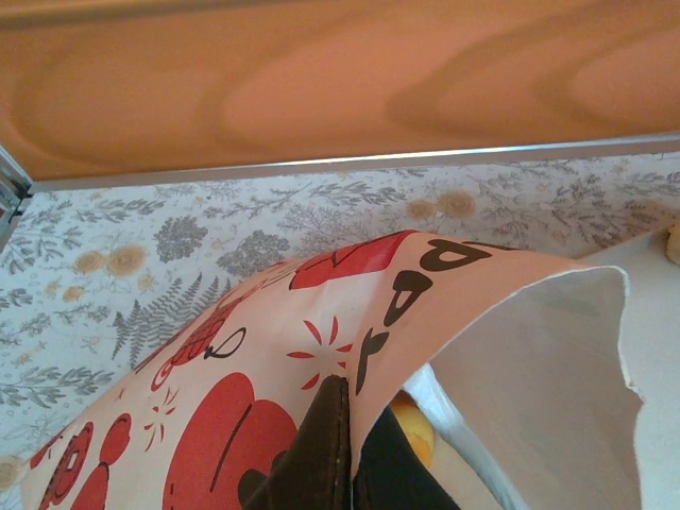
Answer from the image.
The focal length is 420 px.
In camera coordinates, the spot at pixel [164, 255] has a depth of 17.1 in.
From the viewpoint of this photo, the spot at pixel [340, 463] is 2.4 in away.
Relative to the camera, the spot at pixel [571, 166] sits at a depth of 18.4 in.
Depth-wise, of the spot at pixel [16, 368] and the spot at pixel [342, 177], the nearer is the spot at pixel [16, 368].
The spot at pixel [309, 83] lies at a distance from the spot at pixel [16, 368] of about 15.6 in.
